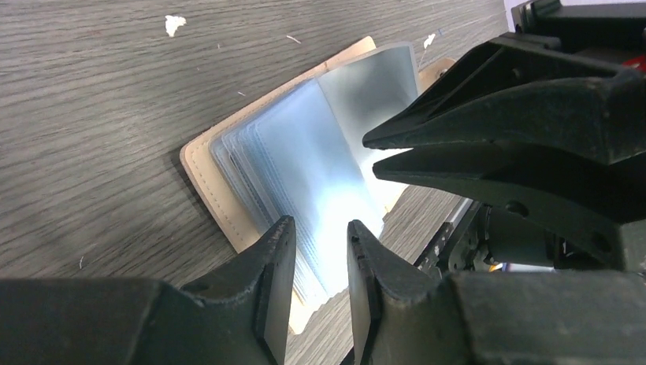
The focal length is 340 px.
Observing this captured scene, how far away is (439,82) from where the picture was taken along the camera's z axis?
0.171 metres

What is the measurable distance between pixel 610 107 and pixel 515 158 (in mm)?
60

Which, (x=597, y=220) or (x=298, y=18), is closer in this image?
(x=597, y=220)

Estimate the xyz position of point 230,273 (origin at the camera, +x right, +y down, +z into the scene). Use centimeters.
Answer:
(-2.3, 2.3, 8.5)

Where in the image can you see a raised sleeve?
(373, 77)

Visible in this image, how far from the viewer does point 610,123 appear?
84mm

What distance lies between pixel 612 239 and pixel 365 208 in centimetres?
10.9

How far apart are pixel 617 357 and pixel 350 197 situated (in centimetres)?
15.0

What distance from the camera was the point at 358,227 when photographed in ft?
0.423

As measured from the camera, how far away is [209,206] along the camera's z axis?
136 mm

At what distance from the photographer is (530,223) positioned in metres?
0.309

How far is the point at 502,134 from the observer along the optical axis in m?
0.121

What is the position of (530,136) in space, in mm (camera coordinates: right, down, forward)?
(69, -15, 111)

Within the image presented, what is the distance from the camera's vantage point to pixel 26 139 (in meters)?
0.100

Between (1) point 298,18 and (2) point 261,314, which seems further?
(1) point 298,18

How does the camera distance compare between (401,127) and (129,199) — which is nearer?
(129,199)

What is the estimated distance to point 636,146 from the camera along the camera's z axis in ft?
0.281

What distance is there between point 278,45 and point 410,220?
158mm
